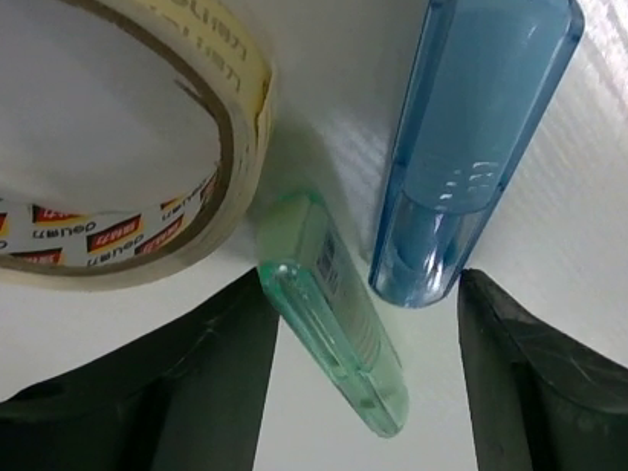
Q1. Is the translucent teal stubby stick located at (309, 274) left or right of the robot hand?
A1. Left

